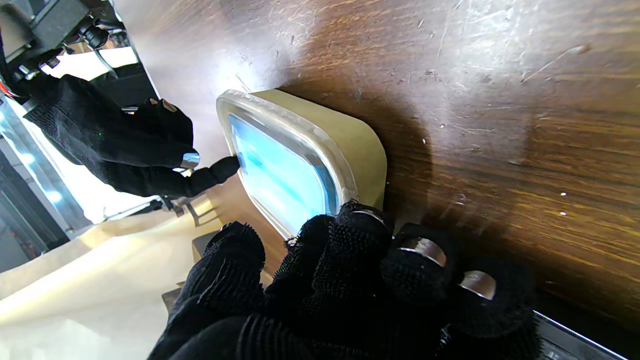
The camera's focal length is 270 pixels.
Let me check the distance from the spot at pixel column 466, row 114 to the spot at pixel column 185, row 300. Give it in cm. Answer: 13.2 cm.
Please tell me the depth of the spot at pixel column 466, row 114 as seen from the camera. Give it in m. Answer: 0.118 m.
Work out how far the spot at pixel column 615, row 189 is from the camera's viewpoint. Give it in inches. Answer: 3.6 in.
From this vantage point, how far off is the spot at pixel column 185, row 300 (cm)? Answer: 9.1 cm.
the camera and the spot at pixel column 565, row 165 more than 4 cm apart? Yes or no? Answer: Yes.
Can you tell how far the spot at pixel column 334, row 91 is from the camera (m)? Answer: 0.178 m.
